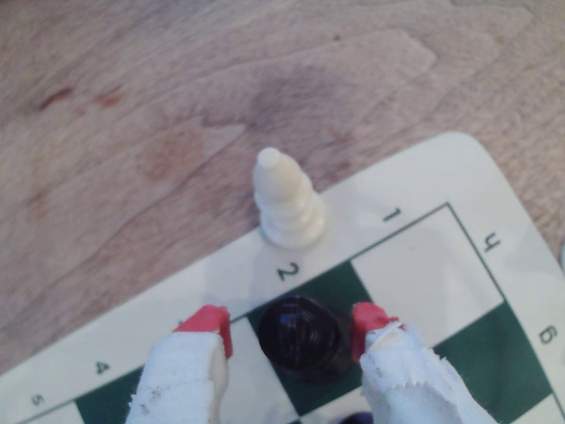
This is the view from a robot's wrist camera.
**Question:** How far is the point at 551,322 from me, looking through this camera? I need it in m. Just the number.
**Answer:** 0.132

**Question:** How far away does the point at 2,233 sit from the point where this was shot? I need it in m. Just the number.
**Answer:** 0.180

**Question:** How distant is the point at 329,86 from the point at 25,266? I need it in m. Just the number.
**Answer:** 0.142

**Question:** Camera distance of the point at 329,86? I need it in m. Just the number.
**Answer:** 0.175

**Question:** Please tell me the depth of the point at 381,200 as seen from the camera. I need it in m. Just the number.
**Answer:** 0.156

